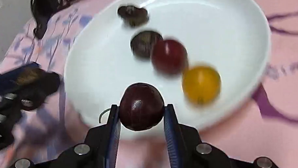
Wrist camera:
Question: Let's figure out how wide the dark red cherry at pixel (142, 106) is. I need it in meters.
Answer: 0.027

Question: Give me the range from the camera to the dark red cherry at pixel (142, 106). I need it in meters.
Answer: 0.114

